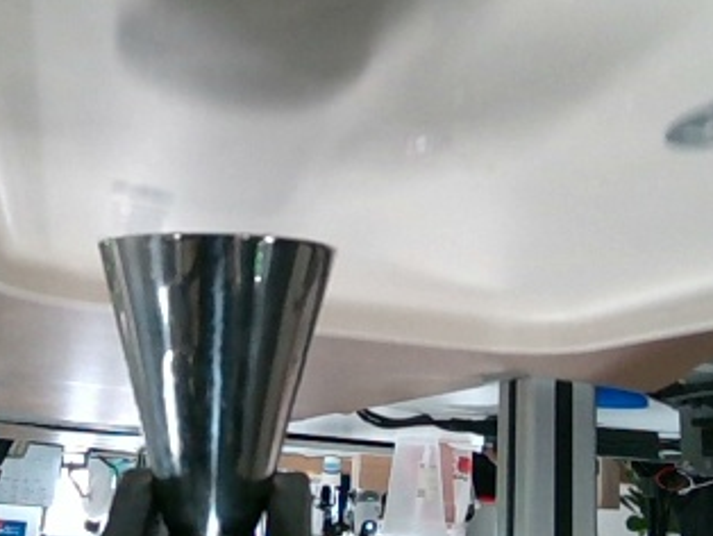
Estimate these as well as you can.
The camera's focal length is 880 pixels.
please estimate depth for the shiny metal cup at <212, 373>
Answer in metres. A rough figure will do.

About 0.13 metres.

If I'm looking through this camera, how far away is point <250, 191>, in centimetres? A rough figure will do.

About 22 centimetres.

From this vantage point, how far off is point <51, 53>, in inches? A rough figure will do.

About 6 inches.

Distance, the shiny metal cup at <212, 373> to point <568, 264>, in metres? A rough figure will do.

About 0.16 metres.

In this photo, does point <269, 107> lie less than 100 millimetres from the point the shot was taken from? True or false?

False.

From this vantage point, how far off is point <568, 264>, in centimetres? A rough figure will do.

About 27 centimetres.

